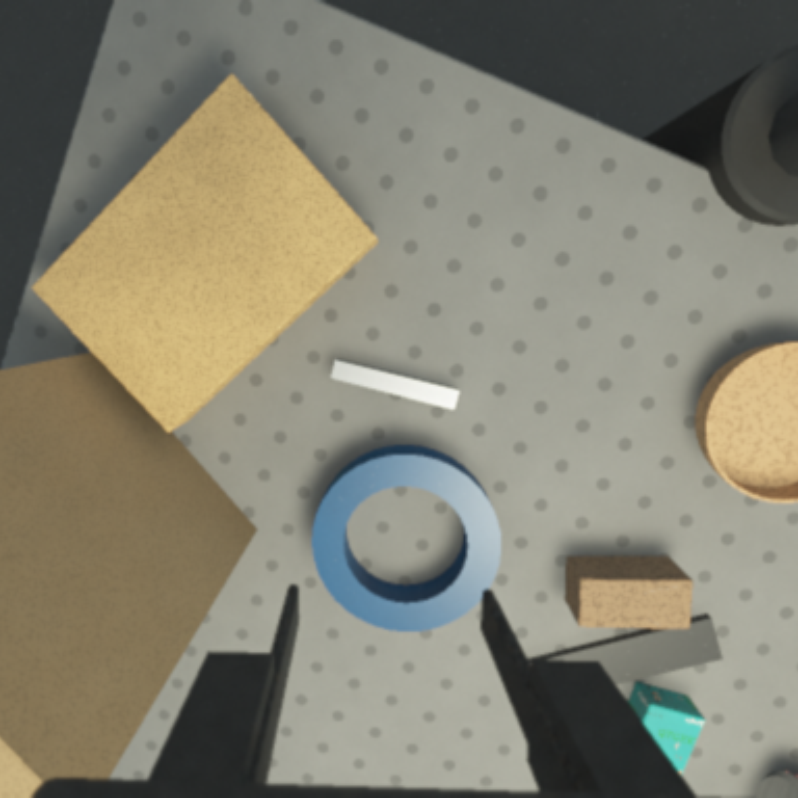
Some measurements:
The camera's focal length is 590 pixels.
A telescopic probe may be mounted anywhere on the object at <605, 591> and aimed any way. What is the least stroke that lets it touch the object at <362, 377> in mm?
approx. 122 mm
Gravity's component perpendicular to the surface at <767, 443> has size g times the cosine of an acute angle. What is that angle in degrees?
approx. 0°
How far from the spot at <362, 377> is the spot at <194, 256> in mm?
approx. 119 mm
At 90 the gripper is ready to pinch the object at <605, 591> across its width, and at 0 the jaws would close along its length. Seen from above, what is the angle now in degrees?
approx. 3°
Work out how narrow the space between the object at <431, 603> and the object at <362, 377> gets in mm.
approx. 30 mm
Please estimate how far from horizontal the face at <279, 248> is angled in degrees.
approx. 0°
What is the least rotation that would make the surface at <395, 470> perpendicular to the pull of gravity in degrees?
approx. 0°
